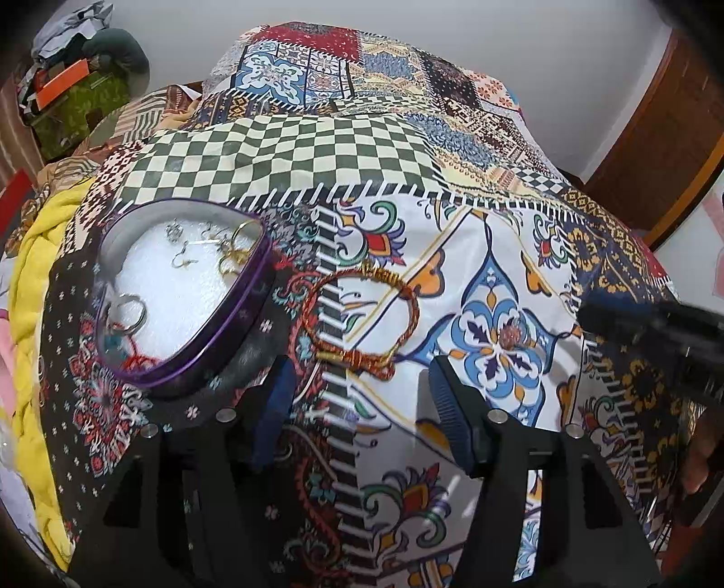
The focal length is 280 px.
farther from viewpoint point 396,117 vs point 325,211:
Point 396,117.
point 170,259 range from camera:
0.118 metres.
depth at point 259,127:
0.199 metres.
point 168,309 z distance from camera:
0.103 metres.
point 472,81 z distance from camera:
0.507 metres.
